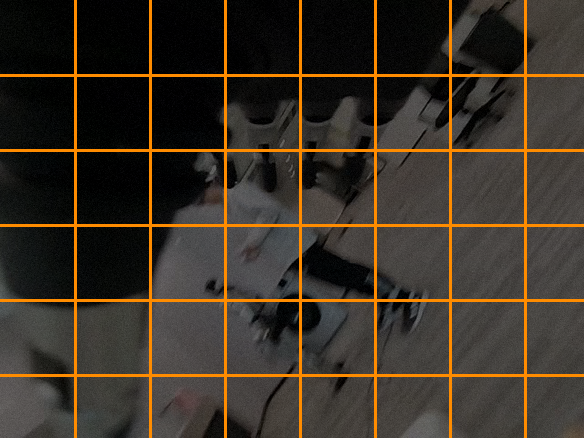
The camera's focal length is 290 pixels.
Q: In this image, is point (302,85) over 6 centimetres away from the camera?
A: Yep.
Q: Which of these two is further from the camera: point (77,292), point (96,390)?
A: Point (96,390).
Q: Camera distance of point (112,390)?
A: Roughly 15.8 centimetres.
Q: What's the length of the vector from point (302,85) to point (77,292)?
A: Roughly 13.0 centimetres.
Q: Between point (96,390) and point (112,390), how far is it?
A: Roughly 0.8 centimetres.
